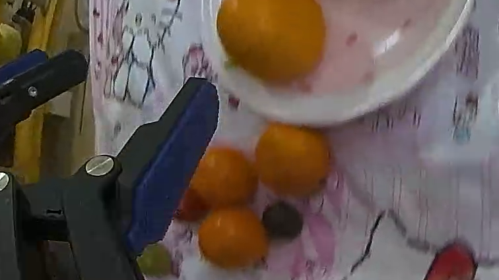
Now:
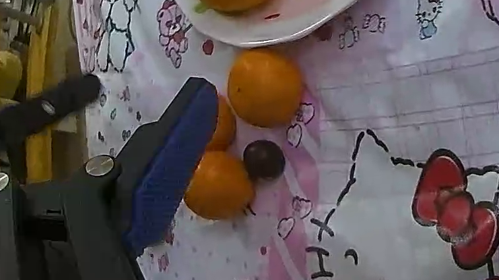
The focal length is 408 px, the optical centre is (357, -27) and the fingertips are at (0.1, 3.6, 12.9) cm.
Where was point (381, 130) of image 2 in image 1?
[402, 213]
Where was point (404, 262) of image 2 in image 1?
out of view
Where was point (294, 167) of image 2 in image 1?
[312, 232]
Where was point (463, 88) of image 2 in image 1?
[487, 191]
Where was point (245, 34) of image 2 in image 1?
[277, 104]
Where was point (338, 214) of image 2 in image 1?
out of view
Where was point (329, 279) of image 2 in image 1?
out of view
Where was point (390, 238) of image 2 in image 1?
out of view
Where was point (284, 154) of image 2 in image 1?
[303, 219]
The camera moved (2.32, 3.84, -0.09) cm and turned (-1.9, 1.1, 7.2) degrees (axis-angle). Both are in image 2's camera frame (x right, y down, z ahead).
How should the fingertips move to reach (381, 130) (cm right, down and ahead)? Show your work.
Match in image 1: (402, 213)
Lens distortion: too large to triangulate
Estimated depth: about 18.6 cm
Right of the camera: about 1.1 cm
Down from the camera: about 7.5 cm
From the fingertips = (right, down, depth) - fingertips = (1.1, 7.5, 18.6) - (0.1, 3.6, 12.9) = (1.0, 3.9, 5.7) cm
Between the fingers? no
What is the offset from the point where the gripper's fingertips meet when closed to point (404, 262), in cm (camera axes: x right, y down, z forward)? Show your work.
Match in image 1: out of view, so can't triangulate
Estimated depth: about 14.6 cm
Right of the camera: about 2.0 cm
Down from the camera: about 12.8 cm
From the fingertips = (right, down, depth) - fingertips = (2.0, 12.8, 14.6) - (0.1, 3.6, 12.9) = (1.9, 9.2, 1.7) cm
Between the fingers? no
